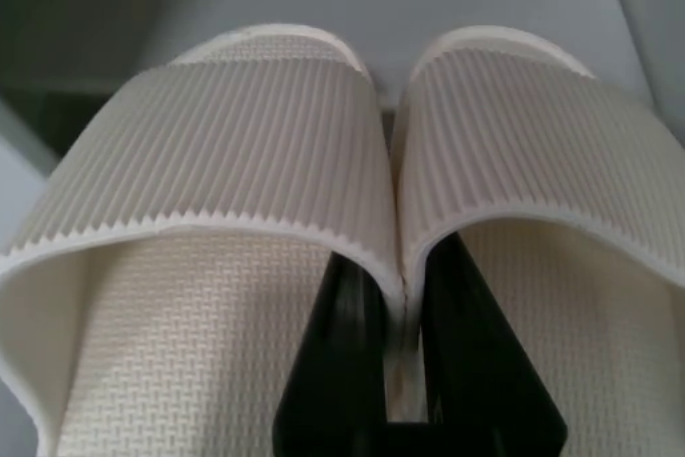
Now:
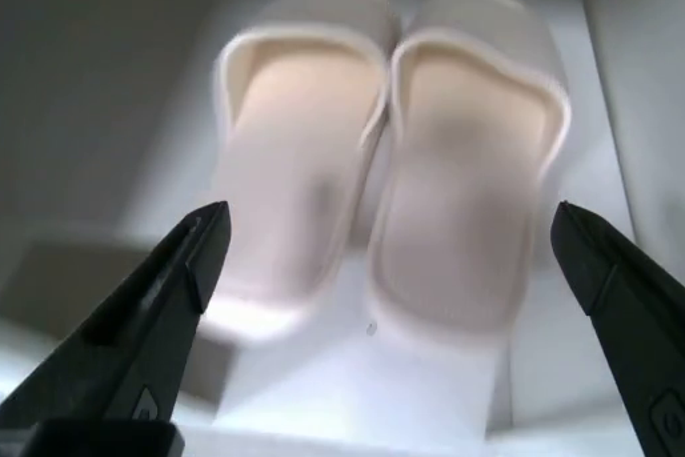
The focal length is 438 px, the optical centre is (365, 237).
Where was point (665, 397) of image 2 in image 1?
on the gripper
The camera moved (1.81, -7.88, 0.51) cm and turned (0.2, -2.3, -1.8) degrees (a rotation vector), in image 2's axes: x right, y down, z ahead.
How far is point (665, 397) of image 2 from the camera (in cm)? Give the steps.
In image 1: it moves with the camera, so can't triangulate
Depth ≈ 8.2 cm
